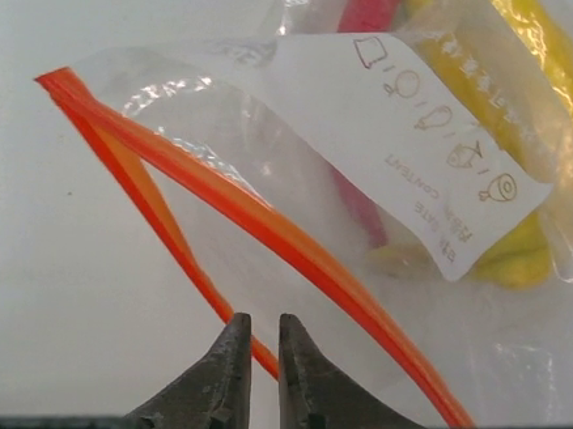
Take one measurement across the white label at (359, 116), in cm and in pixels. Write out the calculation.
True size: about 4.6 cm
Opposite edges: (326, 158), (412, 51)
Apparent size = sqrt((412 - 326)^2 + (158 - 51)^2) = 137 px
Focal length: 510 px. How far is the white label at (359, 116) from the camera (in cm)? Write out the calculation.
Depth = focal length * true size / apparent size = 510 * 4.6 / 137 = 17.1 cm
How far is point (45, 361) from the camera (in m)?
0.23
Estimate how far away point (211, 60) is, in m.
0.16
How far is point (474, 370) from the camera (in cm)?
29.5
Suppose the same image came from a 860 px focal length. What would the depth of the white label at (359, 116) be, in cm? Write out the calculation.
Depth = focal length * true size / apparent size = 860 * 4.6 / 137 = 28.9 cm
